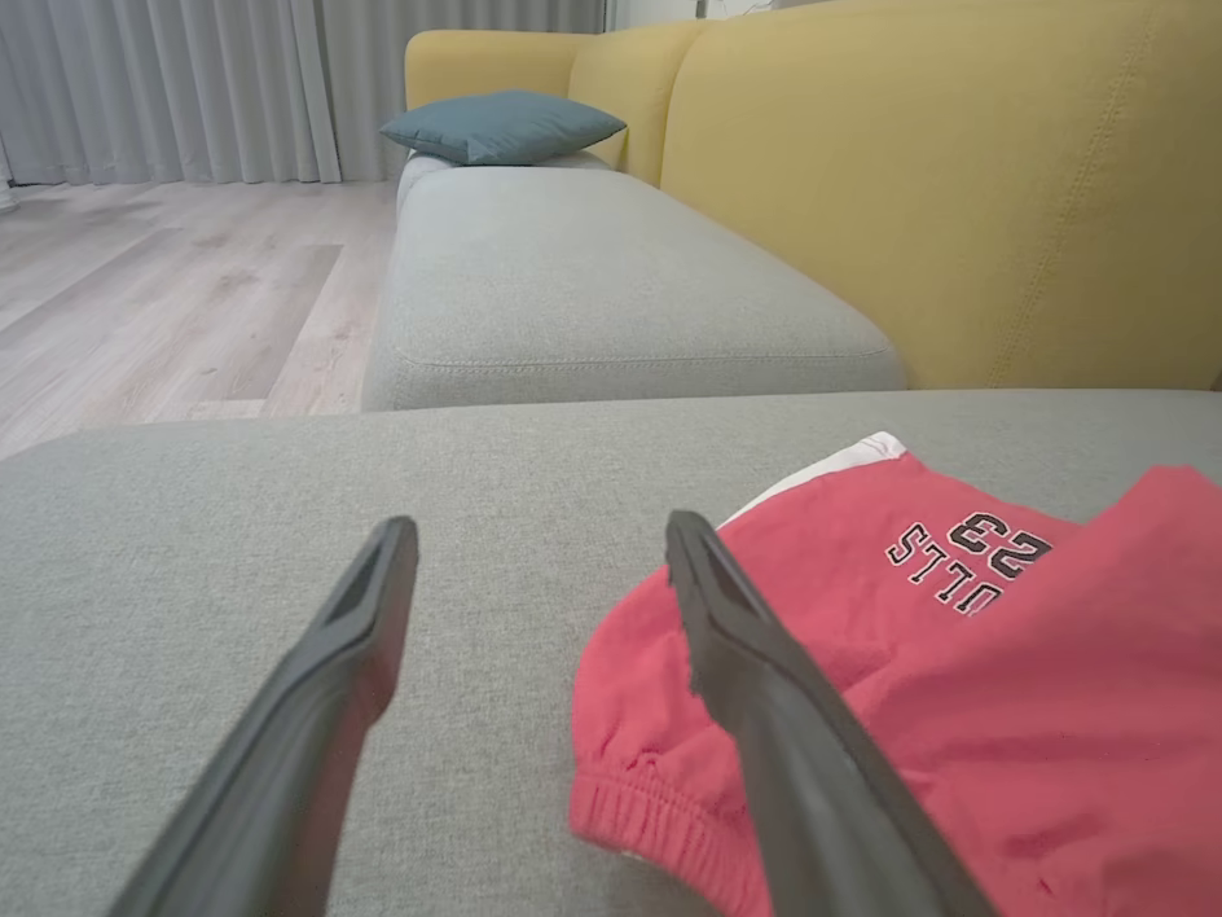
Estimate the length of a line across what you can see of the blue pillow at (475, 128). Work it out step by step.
Physical size ≈ 65.8 cm
Opposite edges: (382, 128), (625, 128)
Size in the image = 625 − 382 = 243 px
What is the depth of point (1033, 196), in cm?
54.8
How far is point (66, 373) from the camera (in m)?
1.307
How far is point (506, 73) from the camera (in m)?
2.457
